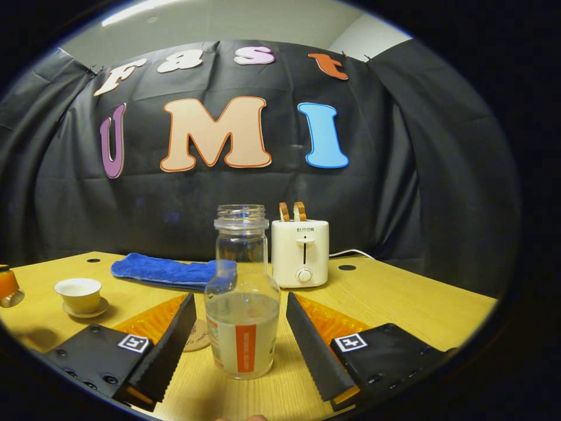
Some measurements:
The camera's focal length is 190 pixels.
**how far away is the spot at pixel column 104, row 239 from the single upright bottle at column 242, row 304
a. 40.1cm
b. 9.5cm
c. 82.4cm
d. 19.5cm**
c

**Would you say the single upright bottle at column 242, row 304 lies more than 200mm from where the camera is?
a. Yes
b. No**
b

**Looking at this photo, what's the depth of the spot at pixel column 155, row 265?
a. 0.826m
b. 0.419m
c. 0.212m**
b

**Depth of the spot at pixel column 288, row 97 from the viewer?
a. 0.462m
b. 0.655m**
b

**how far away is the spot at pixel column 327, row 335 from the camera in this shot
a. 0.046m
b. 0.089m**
b

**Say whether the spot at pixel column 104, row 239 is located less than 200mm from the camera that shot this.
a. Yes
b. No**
b

